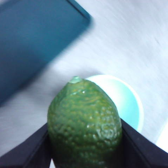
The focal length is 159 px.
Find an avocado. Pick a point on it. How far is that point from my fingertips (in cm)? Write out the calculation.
Where the fingertips would meet: pixel (88, 122), depth: about 12.3 cm
Avocado: pixel (84, 126), depth: about 8.1 cm
Ahead = object depth - fingertip depth = 8.1 - 12.3 = -4.2 cm
Right of the fingertips: about -0.2 cm
Down from the fingertips: about -0.8 cm
Total distance = sqrt(ahead^2 + right^2 + down^2) = sqrt((-4.2)^2 + (-0.2)^2 + (-0.8)^2) = 4.3 cm
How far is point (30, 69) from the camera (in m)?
0.29
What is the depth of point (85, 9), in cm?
35.6
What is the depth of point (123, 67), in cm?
33.8
